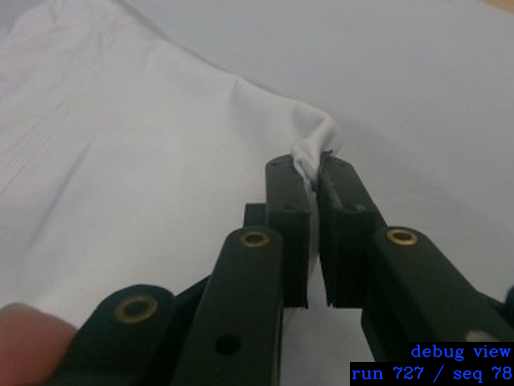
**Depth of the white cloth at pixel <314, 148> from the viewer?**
about 0.115 m

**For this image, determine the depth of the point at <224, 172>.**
about 0.160 m

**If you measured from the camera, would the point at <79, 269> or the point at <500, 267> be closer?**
the point at <500, 267>

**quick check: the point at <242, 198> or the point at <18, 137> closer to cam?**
the point at <242, 198>

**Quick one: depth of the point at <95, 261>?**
about 0.154 m

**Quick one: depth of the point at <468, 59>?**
about 0.160 m

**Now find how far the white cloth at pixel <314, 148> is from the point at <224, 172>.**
about 0.057 m

